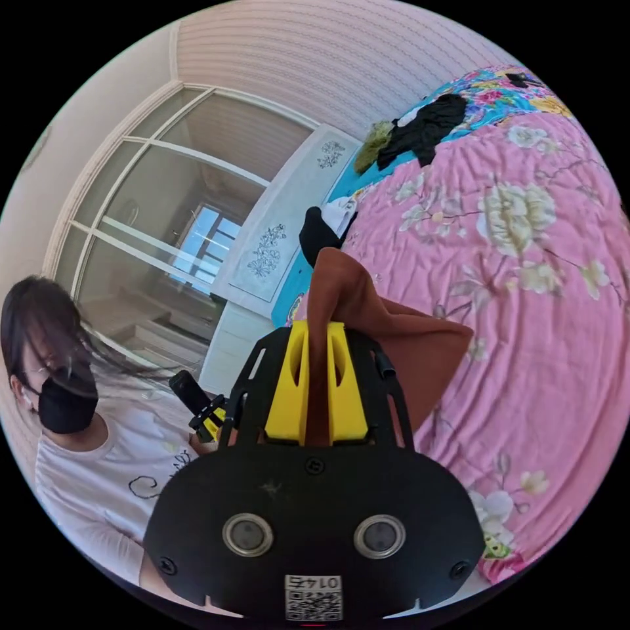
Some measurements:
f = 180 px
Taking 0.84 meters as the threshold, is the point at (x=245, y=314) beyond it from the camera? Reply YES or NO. YES.
